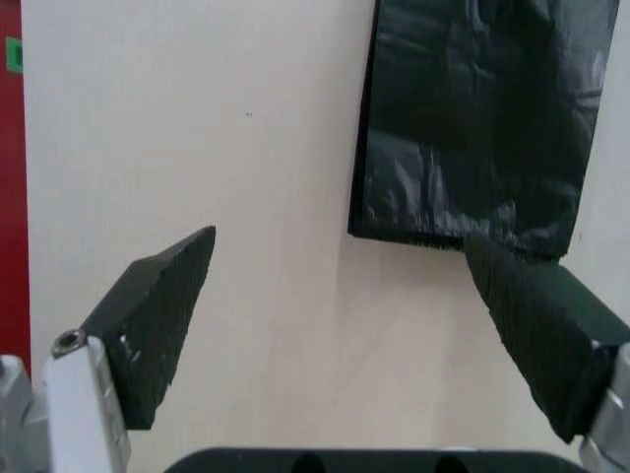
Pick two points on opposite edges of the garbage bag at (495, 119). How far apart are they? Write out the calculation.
True span ≈ 29.6 cm
Edge pixels: (363, 104), (593, 131)
Span in the image = sqrt((593 - 363)^2 + (131 - 104)^2) = 232 px
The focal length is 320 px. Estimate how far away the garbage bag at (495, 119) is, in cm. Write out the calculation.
Distance from the camera = focal length * true span / span in the image = 320 * 29.6 / 232 = 40.8 cm
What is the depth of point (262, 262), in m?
0.449
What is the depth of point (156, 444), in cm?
48.5
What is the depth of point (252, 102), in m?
0.414
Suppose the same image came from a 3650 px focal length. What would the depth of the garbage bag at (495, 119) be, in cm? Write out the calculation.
Distance from the camera = focal length * true span / span in the image = 3650 * 29.6 / 232 = 465.7 cm
